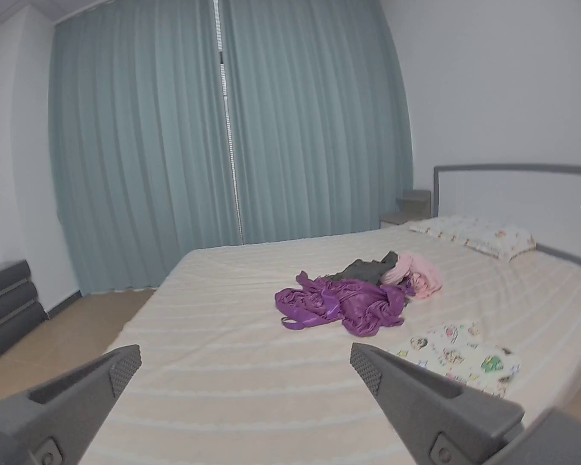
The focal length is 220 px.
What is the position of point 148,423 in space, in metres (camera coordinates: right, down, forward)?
(-0.231, 0.341, 0.258)

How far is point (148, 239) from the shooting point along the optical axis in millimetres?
1564

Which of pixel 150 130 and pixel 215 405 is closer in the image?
pixel 215 405

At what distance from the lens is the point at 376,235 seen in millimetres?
1491

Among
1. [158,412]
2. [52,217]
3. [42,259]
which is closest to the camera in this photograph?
[158,412]

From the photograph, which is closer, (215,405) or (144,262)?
(215,405)

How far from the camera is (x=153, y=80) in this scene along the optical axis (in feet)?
4.378

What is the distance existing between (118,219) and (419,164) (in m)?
2.630

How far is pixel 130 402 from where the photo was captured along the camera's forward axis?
0.959ft

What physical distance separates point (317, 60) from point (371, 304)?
6.254ft

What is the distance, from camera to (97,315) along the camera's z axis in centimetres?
121.9

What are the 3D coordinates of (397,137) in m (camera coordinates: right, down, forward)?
(1.003, -0.851, 1.905)

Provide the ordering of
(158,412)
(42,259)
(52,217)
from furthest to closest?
(52,217) → (42,259) → (158,412)

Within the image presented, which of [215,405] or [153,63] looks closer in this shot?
[215,405]

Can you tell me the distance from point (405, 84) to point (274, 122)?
52.40 inches

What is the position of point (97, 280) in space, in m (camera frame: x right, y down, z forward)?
(-1.728, 0.435, 1.504)

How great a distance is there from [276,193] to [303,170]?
290 millimetres

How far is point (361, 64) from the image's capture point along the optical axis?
1.693m

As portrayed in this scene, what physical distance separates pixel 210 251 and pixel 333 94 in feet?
5.142

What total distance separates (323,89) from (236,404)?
202.7cm

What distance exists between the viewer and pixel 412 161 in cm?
194.9

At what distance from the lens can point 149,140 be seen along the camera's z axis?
1424 mm

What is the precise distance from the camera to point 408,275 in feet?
2.351
